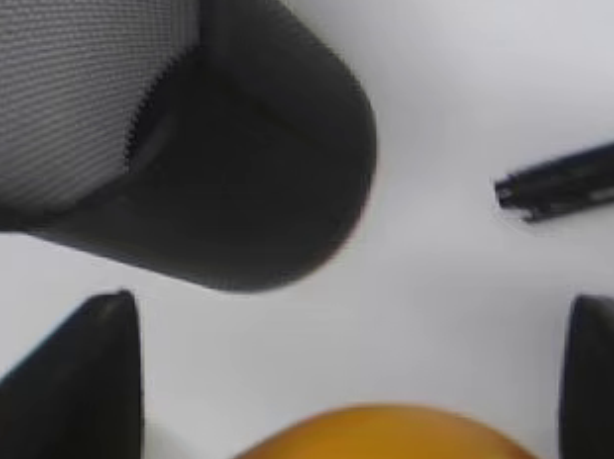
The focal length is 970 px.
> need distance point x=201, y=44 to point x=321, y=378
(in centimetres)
Somewhere around 11.6 centimeters.
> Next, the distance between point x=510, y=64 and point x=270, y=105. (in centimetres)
Approximately 8.9 centimeters.
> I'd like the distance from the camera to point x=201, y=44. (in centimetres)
It's roughly 18.8 centimeters from the lens.
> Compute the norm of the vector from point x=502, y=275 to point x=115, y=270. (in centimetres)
12.0 centimeters
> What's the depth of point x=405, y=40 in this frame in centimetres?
Looks like 27.9 centimeters.
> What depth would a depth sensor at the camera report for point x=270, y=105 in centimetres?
The depth is 20.5 centimeters.
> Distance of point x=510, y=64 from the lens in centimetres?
26.5 centimeters from the camera.
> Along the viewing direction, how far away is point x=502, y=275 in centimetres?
About 25.6 centimeters.
